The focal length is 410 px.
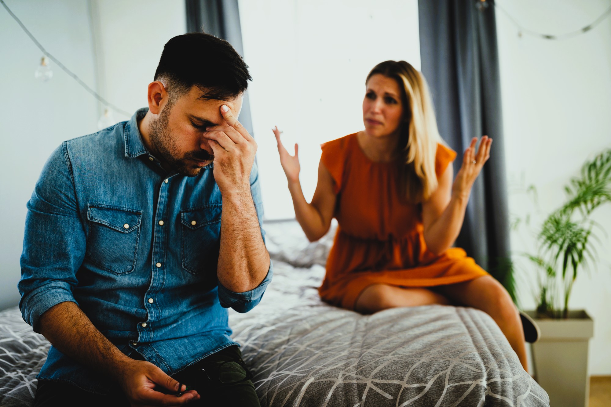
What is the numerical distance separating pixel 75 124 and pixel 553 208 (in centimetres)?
262

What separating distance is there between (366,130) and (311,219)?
429 millimetres

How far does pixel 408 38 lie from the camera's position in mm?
2363

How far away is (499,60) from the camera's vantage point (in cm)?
229

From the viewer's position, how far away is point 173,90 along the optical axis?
96 cm

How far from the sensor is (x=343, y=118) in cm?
203

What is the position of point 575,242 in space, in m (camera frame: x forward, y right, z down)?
(1.89, 1.24, 0.18)

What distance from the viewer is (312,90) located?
2301 mm

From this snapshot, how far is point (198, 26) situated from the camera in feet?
8.15

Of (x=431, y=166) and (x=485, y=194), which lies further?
(x=485, y=194)

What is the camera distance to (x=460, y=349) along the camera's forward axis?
0.96 m

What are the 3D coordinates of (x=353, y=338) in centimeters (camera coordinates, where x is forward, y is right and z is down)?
(115, 13, 38)

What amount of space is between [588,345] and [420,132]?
4.33ft

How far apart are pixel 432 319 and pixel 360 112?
103 centimetres

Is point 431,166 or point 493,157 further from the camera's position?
point 493,157

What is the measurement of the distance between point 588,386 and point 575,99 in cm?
148

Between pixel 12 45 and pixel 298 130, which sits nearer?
pixel 12 45

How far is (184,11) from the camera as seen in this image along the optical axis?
251 cm

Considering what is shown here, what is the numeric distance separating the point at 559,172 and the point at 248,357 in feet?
6.65

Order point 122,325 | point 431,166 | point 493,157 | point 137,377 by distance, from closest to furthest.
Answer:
1. point 137,377
2. point 122,325
3. point 431,166
4. point 493,157

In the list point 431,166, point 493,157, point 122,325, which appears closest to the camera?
point 122,325

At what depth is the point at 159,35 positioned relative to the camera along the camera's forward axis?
2.53 metres

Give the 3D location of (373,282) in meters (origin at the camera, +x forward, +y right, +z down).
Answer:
(1.51, 0.25, 0.29)
